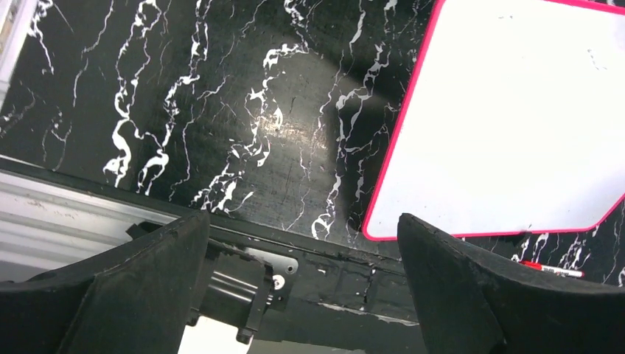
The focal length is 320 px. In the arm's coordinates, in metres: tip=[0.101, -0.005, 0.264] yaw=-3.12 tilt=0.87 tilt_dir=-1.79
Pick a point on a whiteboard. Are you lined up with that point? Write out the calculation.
Whiteboard: pixel (504, 166)
Spot straight below the gripper: (248, 185)
Error right in the image: about 0.305 m
Error up in the image: about 0.026 m
Image right, in the arm's axes = (cos(yaw), sin(yaw)) = (cos(-3.12), sin(-3.12)) = (-1.000, -0.022)
Image up, in the arm's axes = (-sin(yaw), cos(yaw)) = (0.022, -1.000)
Move = error right * image right + error up * image up = 0.305 * (-1.000, -0.022) + 0.026 * (0.022, -1.000) = (-0.304, -0.033) m
Target = tip + move = (0.101, -0.005) + (-0.304, -0.033) = (-0.203, -0.038) m
Length of the move = sqrt((-0.304)^2 + (-0.033)^2) = 0.306 m
Lined up (within 0.02 m)? 0.306 >= 0.02, so no
